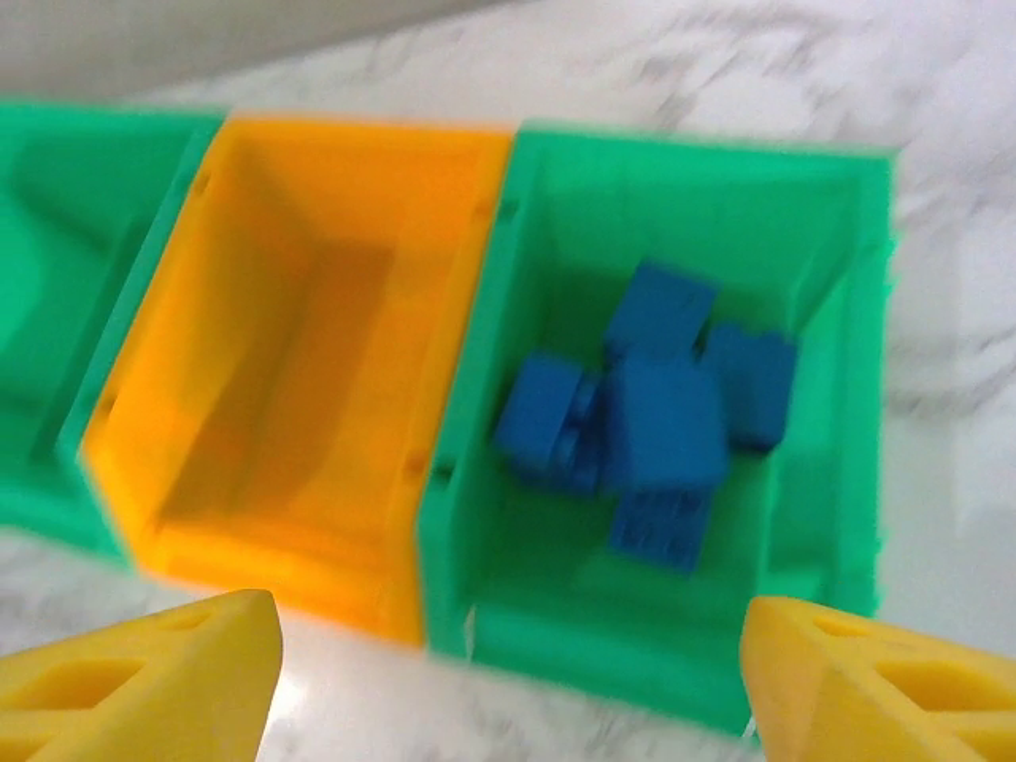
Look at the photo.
the green bin physical width: 120mm
longest side of the green bin: 177mm
depth reading for the green bin: 201mm
